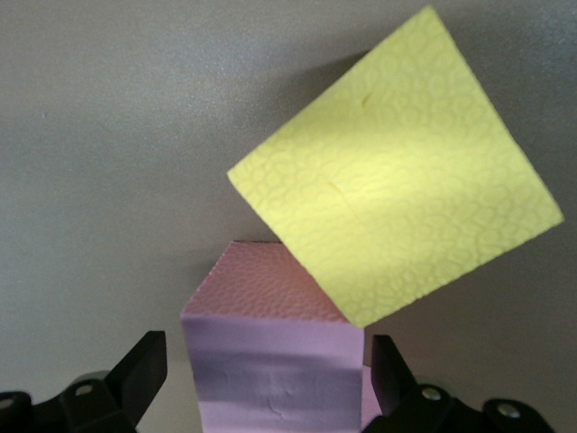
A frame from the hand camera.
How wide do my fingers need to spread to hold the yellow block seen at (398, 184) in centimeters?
Around 5.8cm

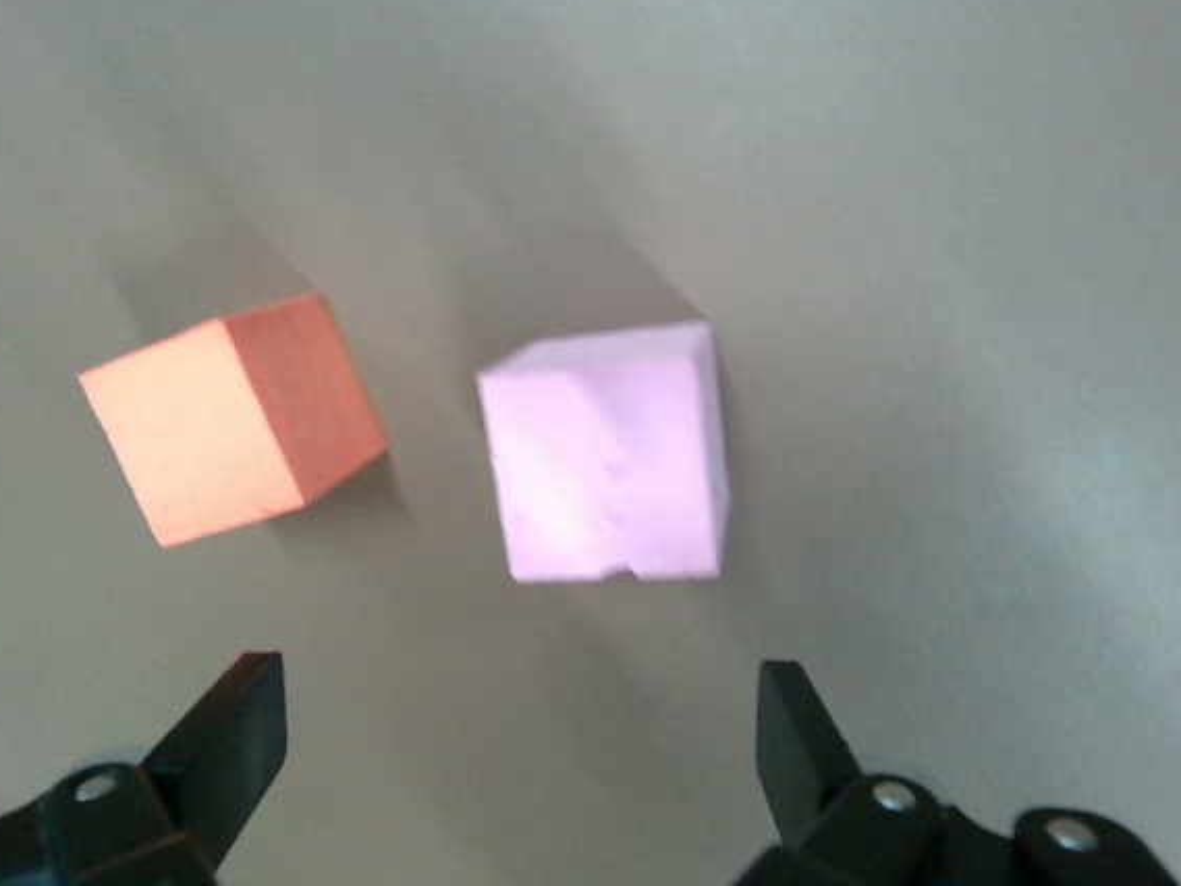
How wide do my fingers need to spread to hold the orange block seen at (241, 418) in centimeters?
Around 8.0cm

